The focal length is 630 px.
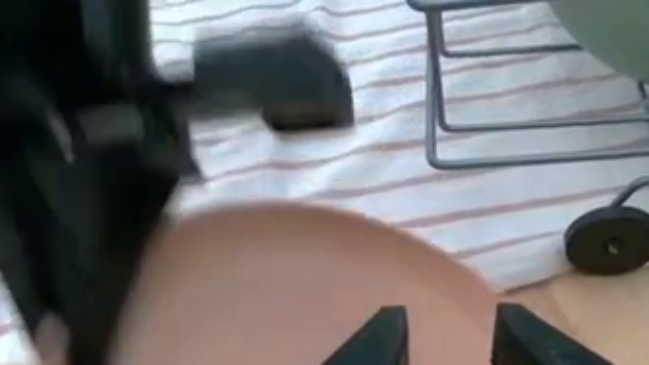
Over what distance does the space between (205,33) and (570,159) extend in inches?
12.49

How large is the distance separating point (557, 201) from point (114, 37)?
0.248m

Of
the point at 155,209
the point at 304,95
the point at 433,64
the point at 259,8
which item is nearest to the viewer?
the point at 304,95

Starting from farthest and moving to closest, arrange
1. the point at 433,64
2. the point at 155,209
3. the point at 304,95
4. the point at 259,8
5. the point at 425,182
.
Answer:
the point at 259,8 → the point at 425,182 → the point at 433,64 → the point at 155,209 → the point at 304,95

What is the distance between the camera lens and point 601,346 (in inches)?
11.03

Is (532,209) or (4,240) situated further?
(532,209)

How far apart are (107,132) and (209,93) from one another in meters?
0.034

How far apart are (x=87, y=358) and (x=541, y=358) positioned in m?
0.160

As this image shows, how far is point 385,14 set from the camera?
1.637 ft

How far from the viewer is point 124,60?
19.1 centimetres

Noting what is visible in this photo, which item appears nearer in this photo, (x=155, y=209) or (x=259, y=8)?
(x=155, y=209)

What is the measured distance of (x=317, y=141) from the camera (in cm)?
41.5

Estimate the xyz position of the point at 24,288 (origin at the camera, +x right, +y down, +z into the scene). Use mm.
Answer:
(-92, 33, 202)

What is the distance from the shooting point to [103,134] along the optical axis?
19.0 centimetres

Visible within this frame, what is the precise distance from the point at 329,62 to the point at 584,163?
23.9 centimetres

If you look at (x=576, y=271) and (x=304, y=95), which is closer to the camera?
(x=304, y=95)

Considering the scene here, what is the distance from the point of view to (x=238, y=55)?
0.176 metres

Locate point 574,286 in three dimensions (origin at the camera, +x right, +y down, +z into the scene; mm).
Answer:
(128, 53, 305)

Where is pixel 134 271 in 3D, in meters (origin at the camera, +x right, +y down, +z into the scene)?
(-0.059, 0.028, 0.203)

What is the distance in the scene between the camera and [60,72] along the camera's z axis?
190 millimetres

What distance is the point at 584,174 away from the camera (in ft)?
1.145

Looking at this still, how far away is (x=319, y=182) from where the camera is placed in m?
0.391

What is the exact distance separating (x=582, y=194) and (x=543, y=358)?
0.936 feet
